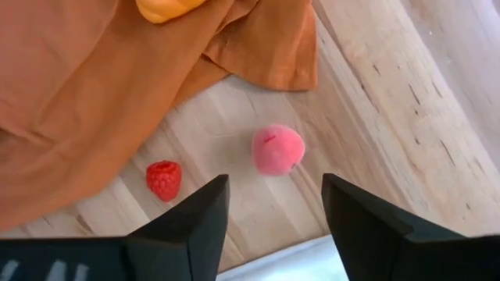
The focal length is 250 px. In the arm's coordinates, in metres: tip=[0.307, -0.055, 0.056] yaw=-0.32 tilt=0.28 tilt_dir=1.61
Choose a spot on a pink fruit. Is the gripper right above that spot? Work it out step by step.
Pink fruit: at (278, 147)
Where the gripper would land: (280, 166)
Gap right in the image ≈ -0.002 m
Gap up in the image ≈ 0.012 m
Image right, in the arm's axes = (cos(yaw), sin(yaw)) = (cos(-0.32), sin(-0.32)) = (0.949, -0.315)
Image up, in the arm's axes = (-sin(yaw), cos(yaw)) = (0.315, 0.949)
Move = gap right × image right + gap up × image up = -0.002 × (0.949, -0.315) + 0.012 × (0.315, 0.949) = (0.002, 0.012) m
Goal = tip + move = (0.307, -0.055) + (0.002, 0.012) = (0.309, -0.043) m
Distance to move = √(0.002² + 0.012²) = 0.012 m
Lined up (within 0.02 m)? 0.012 < 0.02, so yes
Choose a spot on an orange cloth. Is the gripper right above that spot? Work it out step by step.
Orange cloth: at (101, 69)
Where the gripper would land: (280, 166)
Gap right in the image ≈ -0.120 m
Gap up in the image ≈ 0.060 m
Image right, in the arm's axes = (cos(yaw), sin(yaw)) = (cos(-0.32), sin(-0.32)) = (0.949, -0.315)
Image up, in the arm's axes = (-sin(yaw), cos(yaw)) = (0.315, 0.949)
Move = gap right × image right + gap up × image up = -0.120 × (0.949, -0.315) + 0.060 × (0.315, 0.949) = (-0.095, 0.095) m
Goal = tip + move = (0.307, -0.055) + (-0.095, 0.095) = (0.212, 0.040) m
Distance to move = √((-0.095)² + 0.095²) = 0.134 m
Lined up (within 0.02 m)? 0.134 ≥ 0.02, so no
